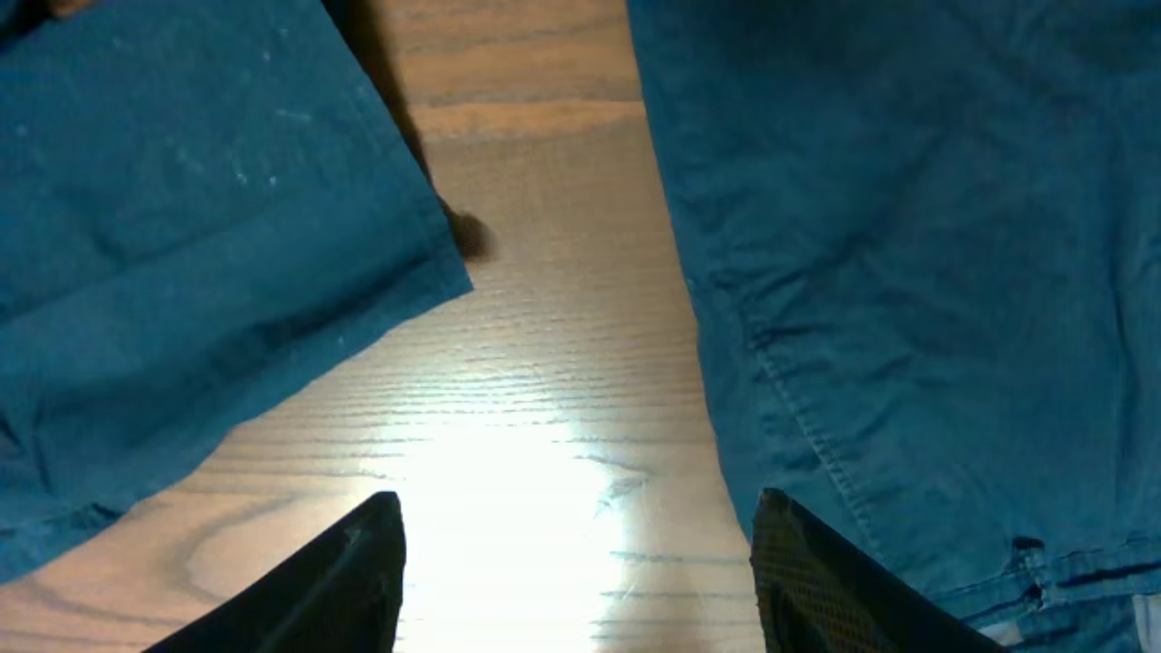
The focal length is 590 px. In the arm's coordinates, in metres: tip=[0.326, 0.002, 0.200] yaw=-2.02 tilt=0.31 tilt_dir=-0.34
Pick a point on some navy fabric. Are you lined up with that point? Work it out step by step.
Navy fabric: at (227, 236)
Going straight down, the gripper lands at: (591, 342)
Gap right in the picture ≈ -0.188 m
Gap up in the picture ≈ 0.052 m
Picture right, in the arm's axes = (cos(yaw), sin(yaw)) = (cos(-2.02), sin(-2.02)) = (-0.434, -0.901)
Picture up, in the arm's axes = (-sin(yaw), cos(yaw)) = (0.901, -0.434)
Move = gap right × picture right + gap up × picture up = -0.188 × (-0.434, -0.901) + 0.052 × (0.901, -0.434) = (0.128, 0.147) m
Goal = tip + move = (0.326, 0.002) + (0.128, 0.147) = (0.454, 0.149) m
Distance to move = √(0.128² + 0.147²) = 0.195 m
Lined up (within 0.02 m)? 0.195 ≥ 0.02, so no
